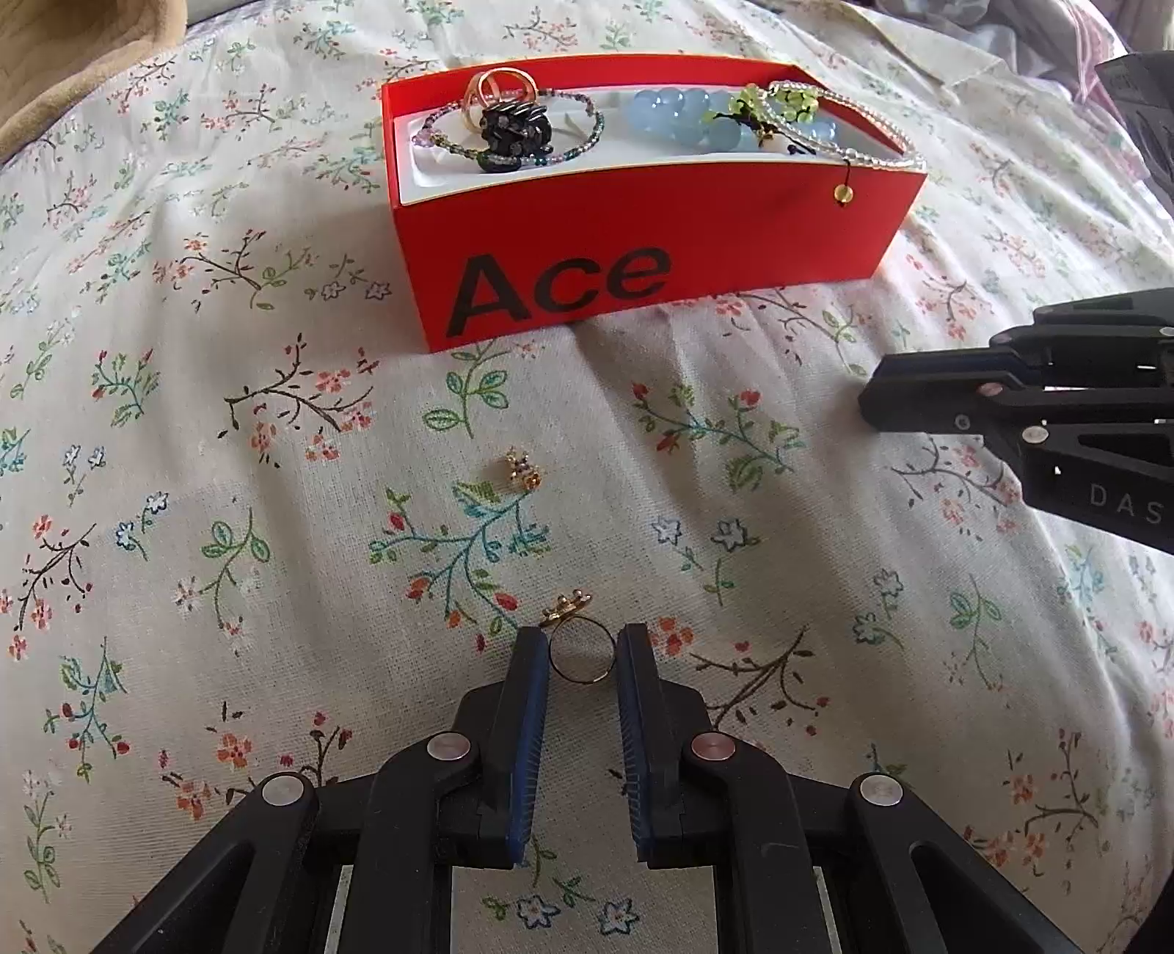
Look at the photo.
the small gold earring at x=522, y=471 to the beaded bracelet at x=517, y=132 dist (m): 0.10
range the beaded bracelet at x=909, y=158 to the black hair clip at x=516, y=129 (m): 0.14
